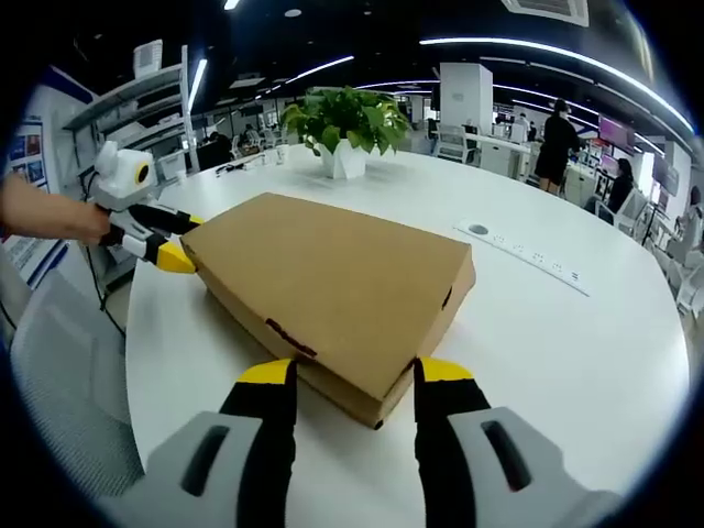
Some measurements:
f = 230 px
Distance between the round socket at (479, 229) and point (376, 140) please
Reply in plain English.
Approximately 15.7 inches.
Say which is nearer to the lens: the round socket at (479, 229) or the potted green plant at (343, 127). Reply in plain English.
The round socket sits closer.
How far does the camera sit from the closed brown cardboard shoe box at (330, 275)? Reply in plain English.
About 6.1 inches from the camera.
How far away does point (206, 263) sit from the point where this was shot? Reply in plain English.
7.2 inches or so.
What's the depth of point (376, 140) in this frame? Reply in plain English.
Roughly 24.0 inches from the viewpoint.
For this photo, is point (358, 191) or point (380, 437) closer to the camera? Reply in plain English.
Pretty sure it's point (380, 437).
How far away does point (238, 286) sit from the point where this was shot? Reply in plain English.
The depth is 6.2 inches.
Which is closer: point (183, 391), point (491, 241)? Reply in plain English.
Point (183, 391) is closest.
